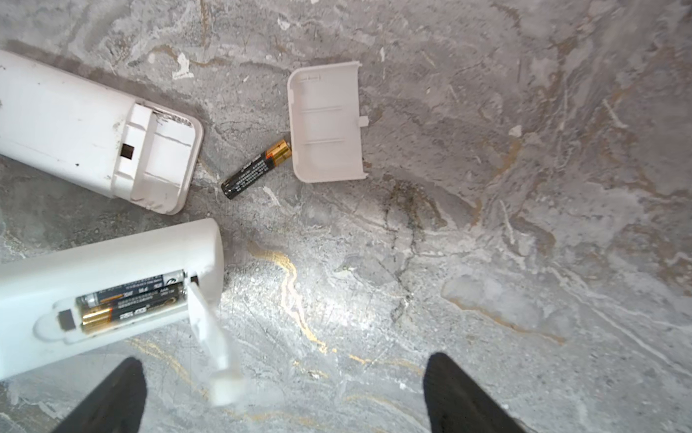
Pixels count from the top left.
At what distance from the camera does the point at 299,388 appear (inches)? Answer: I'd estimate 8.0 inches.
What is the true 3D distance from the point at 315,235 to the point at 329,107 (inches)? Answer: My estimate is 2.6 inches.
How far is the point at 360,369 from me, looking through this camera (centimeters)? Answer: Around 20.5 centimeters.
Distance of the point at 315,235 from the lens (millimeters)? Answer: 189 millimeters, roughly.
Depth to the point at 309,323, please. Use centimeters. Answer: Close to 19.8 centimeters.
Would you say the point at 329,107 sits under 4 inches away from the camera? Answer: nope
